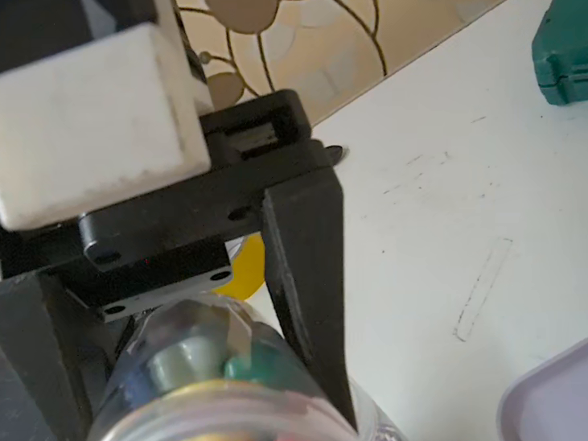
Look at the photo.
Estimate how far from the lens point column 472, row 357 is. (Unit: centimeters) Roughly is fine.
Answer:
43 cm
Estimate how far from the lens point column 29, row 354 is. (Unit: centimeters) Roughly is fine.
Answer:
13 cm
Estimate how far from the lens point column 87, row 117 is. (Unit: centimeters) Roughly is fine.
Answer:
6 cm
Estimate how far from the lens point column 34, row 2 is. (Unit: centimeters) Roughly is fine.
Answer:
7 cm
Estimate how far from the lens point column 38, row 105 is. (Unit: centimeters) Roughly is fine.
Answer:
6 cm
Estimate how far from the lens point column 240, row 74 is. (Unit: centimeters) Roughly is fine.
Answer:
73 cm
